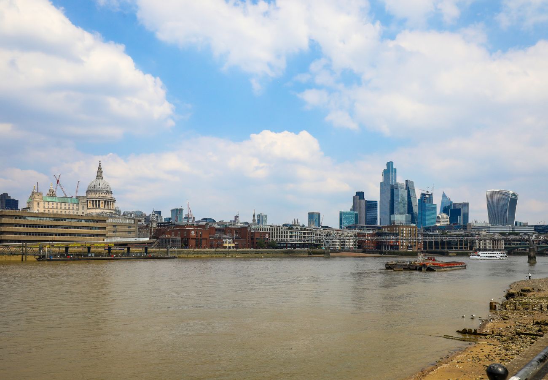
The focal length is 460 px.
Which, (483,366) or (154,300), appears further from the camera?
(154,300)

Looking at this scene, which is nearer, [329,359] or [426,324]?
[329,359]

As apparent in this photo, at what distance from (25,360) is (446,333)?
86.6ft

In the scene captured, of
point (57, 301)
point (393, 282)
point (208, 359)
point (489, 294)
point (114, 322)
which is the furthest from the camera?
point (393, 282)

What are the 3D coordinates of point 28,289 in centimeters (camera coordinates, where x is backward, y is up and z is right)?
(-5597, -1211, -2995)

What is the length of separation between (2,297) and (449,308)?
45.9m

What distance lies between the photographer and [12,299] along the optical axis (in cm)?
4688

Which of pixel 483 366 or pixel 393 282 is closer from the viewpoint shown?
pixel 483 366

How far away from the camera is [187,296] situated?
2005 inches

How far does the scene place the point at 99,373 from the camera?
2289 cm

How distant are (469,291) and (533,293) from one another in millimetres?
7915

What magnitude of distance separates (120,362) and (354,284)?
47.9 metres

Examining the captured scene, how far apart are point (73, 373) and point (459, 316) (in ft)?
99.8

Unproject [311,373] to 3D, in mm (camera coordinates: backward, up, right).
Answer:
(-23188, -9256, 1907)

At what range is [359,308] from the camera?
43.2m

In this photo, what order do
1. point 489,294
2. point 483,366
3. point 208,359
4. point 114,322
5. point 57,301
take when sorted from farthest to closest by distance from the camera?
1. point 489,294
2. point 57,301
3. point 114,322
4. point 208,359
5. point 483,366

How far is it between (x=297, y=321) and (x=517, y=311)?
19.2 meters

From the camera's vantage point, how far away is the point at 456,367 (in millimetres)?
22141

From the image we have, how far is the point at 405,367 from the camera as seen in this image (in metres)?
24.1

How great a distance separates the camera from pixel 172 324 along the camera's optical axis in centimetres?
3491

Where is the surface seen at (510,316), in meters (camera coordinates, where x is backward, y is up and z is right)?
(-36.38, -10.04, 18.76)

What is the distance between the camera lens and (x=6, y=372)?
22.9 metres

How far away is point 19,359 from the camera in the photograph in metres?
25.2
